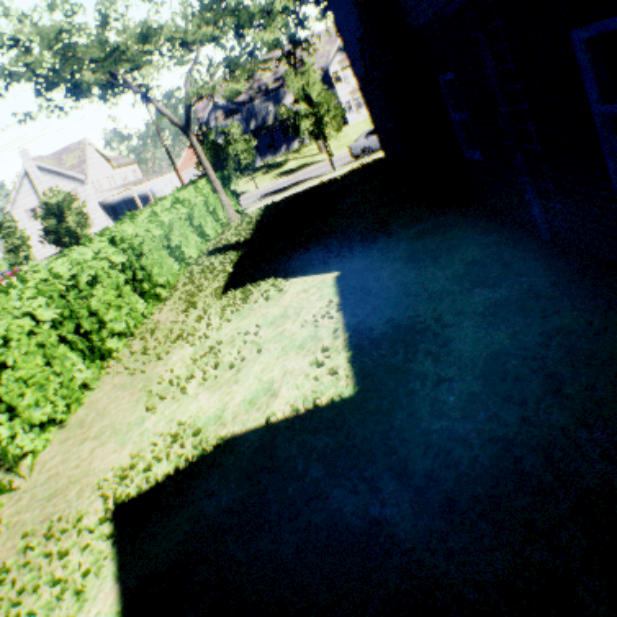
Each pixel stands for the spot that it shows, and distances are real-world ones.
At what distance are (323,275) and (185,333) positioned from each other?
3018 millimetres

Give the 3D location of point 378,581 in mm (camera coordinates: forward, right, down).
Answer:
(3720, 439, 1776)

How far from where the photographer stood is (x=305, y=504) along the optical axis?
4649 mm

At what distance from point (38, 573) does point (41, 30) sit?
2162 cm

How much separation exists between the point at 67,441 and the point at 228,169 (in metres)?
28.0

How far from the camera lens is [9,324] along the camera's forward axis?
26.4 feet

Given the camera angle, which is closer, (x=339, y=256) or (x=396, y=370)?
(x=396, y=370)

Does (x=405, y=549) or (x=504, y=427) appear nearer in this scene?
(x=405, y=549)

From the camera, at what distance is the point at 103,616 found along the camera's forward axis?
431 centimetres

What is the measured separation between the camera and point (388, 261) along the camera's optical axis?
9474 millimetres

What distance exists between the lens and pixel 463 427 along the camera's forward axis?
15.5 ft

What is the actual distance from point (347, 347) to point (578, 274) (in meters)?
2.81

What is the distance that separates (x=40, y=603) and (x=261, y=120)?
195ft

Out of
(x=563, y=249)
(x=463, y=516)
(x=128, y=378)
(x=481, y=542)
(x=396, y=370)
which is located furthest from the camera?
(x=128, y=378)

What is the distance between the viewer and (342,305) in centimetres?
852

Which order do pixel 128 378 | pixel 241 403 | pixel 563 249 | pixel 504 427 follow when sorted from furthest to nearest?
pixel 128 378 → pixel 563 249 → pixel 241 403 → pixel 504 427

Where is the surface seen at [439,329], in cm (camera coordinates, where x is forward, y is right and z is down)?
(647, 152, 21)

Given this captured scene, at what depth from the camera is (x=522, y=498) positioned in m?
3.82

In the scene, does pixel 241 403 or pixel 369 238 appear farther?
pixel 369 238

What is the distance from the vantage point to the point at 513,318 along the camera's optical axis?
597 centimetres

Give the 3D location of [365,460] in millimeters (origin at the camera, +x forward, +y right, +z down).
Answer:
(4841, 477, 1308)

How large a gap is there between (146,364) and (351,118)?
53.8 m

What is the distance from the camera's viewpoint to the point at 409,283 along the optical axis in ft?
26.3
